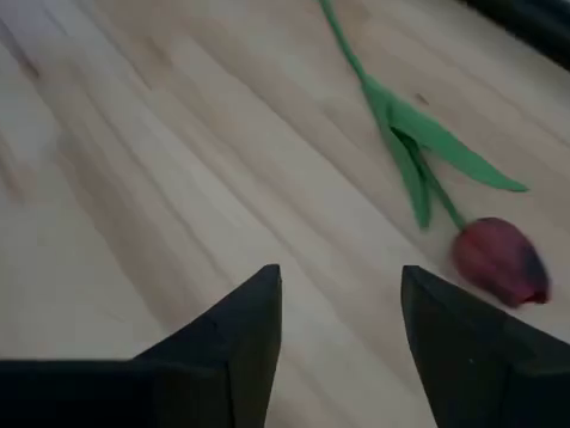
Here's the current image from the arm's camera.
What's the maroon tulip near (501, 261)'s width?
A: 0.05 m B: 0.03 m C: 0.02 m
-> B
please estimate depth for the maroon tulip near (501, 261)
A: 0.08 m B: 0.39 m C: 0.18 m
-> C
